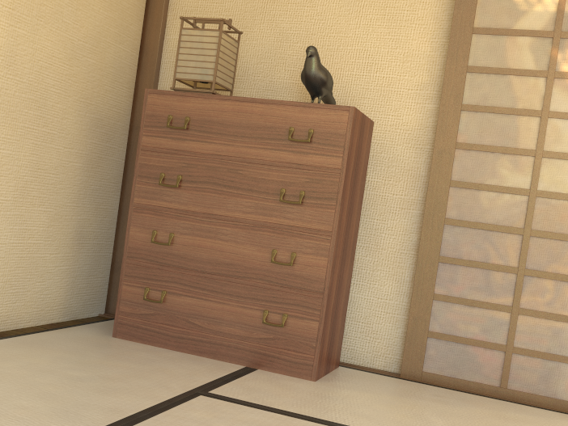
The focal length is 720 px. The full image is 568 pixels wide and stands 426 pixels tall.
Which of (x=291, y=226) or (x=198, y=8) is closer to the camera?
(x=291, y=226)

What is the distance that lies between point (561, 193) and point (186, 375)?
183 centimetres

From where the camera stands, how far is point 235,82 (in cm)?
389

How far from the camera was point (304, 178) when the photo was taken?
123 inches

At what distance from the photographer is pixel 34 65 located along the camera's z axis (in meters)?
3.22

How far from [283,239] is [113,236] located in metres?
1.28

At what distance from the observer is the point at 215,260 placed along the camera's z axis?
3240 millimetres

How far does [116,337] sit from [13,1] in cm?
156

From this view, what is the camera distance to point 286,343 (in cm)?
311

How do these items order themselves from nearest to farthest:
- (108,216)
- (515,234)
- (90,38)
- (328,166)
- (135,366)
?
(135,366), (328,166), (515,234), (90,38), (108,216)

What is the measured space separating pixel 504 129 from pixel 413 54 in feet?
1.98

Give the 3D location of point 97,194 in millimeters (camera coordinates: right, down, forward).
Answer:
(-989, -98, 3806)

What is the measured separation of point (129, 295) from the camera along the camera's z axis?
3377 millimetres

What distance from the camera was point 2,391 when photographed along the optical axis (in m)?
2.31

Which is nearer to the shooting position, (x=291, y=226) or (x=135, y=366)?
(x=135, y=366)

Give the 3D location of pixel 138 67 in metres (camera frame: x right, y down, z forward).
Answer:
(-0.81, -0.81, 4.03)

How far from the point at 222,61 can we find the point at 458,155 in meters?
1.20

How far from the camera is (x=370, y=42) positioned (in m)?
3.65

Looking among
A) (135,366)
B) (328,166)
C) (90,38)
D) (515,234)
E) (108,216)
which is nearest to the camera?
(135,366)

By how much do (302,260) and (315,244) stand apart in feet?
0.30

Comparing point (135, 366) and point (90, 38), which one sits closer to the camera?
point (135, 366)

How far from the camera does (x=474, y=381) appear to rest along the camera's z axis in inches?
131

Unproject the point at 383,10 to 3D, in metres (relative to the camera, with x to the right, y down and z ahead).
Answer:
(0.50, -1.02, 3.64)
